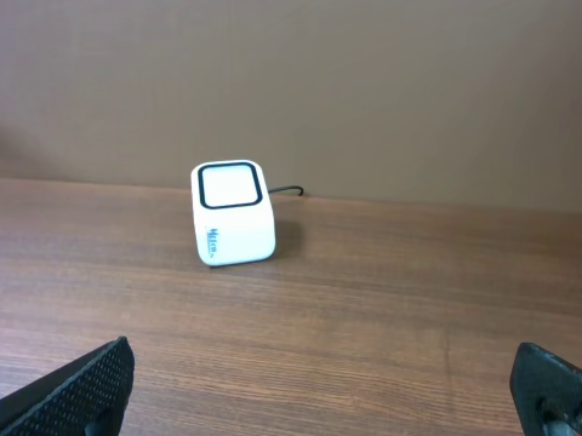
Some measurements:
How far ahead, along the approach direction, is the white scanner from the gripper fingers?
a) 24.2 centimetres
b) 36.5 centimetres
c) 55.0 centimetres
b
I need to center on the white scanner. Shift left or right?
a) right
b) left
b
